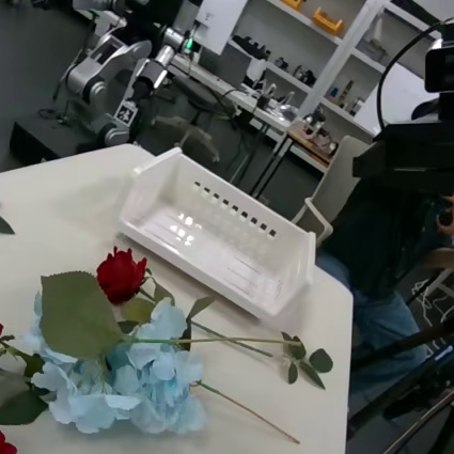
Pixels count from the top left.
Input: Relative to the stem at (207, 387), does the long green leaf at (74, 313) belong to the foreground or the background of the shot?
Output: The foreground
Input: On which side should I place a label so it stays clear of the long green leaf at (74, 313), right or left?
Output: Right
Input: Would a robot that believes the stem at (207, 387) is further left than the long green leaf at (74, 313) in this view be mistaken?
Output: Yes
